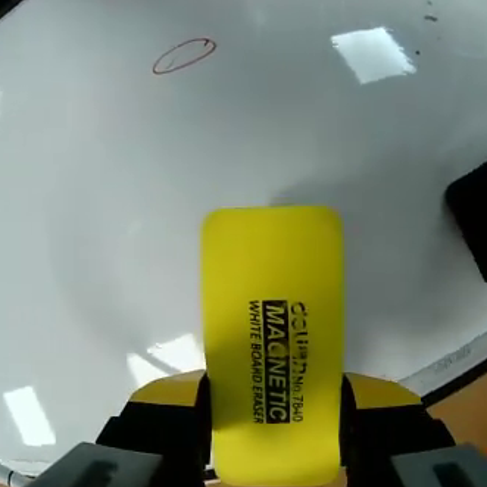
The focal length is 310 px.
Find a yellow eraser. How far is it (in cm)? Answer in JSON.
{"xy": [272, 261], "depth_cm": 9.5}
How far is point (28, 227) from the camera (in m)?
0.182
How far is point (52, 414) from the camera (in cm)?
16.5
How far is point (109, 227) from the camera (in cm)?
17.9
